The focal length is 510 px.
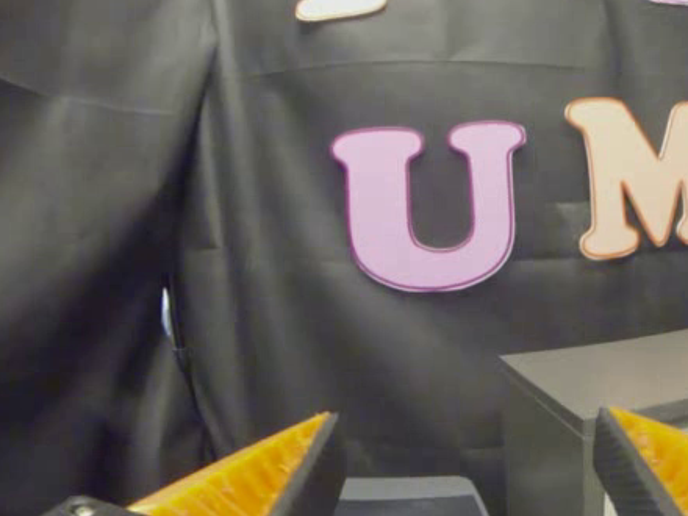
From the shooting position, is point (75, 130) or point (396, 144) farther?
point (396, 144)

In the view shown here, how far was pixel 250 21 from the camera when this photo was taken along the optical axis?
81.8 centimetres

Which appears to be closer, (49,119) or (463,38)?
(49,119)

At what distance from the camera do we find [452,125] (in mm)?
767

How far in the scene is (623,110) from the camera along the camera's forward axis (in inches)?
29.20

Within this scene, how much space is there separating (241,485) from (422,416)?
68.6 cm

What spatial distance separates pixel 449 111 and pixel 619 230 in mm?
353

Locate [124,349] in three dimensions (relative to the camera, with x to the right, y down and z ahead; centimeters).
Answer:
(-31.0, 14.8, 65.9)

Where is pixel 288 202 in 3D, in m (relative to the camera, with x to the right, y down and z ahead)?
(-0.088, -0.096, 0.791)

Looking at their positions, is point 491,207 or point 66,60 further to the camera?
point 491,207

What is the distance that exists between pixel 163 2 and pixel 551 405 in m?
0.87

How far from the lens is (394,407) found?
755mm

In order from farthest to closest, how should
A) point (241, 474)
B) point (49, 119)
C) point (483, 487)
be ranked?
point (483, 487)
point (49, 119)
point (241, 474)

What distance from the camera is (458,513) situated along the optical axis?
19.04 inches

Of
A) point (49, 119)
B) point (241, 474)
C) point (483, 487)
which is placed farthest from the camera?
point (483, 487)

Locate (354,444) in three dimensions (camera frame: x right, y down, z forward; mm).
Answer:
(1, 334, 757)

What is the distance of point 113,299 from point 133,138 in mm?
252

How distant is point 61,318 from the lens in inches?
21.80

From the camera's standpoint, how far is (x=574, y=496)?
29.8 cm

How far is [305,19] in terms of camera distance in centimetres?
80.5

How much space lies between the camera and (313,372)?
770 mm

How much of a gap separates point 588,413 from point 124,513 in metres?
0.29

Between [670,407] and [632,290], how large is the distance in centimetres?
52.5
